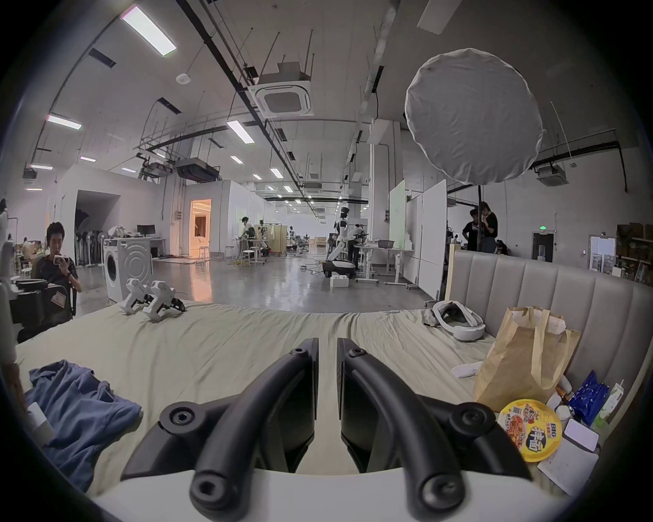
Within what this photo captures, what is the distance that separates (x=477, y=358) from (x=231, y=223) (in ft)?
24.628

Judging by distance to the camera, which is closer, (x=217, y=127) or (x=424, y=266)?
(x=424, y=266)

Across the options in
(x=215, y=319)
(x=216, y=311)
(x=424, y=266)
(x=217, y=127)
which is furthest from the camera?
(x=217, y=127)

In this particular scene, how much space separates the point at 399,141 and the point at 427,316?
657.2cm

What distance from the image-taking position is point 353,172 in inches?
269.17

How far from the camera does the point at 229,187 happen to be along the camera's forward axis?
6.314 meters

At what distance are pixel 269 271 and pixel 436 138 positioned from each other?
4434 mm

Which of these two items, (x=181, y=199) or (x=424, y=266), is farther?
(x=181, y=199)

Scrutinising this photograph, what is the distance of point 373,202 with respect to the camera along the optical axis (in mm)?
5704

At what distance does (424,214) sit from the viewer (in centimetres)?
305.6

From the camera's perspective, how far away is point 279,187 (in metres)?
7.253

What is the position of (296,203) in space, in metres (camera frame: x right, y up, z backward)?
(-1.152, 2.220, -7.070)

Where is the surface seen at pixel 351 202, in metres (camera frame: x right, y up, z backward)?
(0.910, 2.155, -6.796)

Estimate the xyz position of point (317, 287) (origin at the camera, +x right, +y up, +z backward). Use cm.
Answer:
(-15.6, -47.0, -346.8)

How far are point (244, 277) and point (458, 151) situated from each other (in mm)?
4138

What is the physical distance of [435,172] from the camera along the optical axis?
6093 millimetres

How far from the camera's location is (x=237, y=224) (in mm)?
6886

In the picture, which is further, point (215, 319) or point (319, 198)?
point (319, 198)

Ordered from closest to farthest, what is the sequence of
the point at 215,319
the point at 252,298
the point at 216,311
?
the point at 215,319 < the point at 216,311 < the point at 252,298

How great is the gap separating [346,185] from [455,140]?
21.982ft

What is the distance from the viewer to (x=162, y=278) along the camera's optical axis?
3161mm

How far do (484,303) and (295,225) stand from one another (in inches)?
268.03

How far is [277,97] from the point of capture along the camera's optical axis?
95.40 inches
